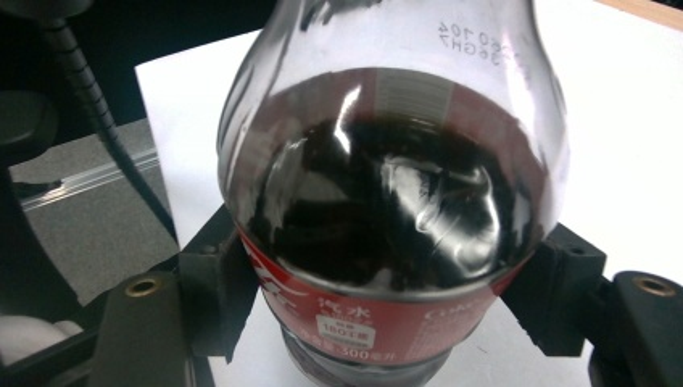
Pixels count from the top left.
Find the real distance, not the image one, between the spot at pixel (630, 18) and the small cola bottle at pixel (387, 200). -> approximately 46.7 centimetres
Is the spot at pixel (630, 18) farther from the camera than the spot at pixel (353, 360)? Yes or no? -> yes
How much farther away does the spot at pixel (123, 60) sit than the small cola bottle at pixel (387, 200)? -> approximately 56.9 centimetres
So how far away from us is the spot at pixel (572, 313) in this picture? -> approximately 7.3 centimetres
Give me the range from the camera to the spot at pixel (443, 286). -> approximately 5.4 centimetres
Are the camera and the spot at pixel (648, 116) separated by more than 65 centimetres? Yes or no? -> no
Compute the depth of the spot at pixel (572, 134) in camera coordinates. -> approximately 25.9 centimetres
